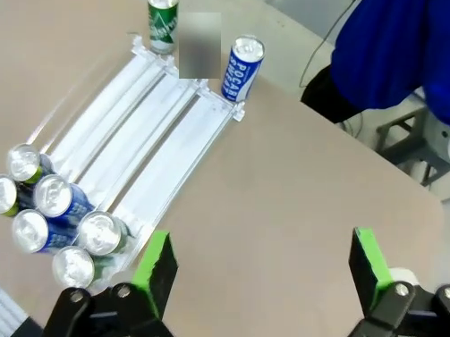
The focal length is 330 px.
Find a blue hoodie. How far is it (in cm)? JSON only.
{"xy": [428, 14], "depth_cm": 54.2}
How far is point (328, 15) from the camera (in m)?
1.978
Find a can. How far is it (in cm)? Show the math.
Position in the image: (248, 50)
Edges: (228, 63), (256, 73)
Size in pixels = sqrt((256 - 228)**2 + (73 - 63)**2) = 30 px
Real size ~ 4.6 cm
Distance = focal length * real size / size in pixels = 330 * 4.6 / 30 = 50.6 cm
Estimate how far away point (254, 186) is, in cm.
53.7
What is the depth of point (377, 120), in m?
1.779
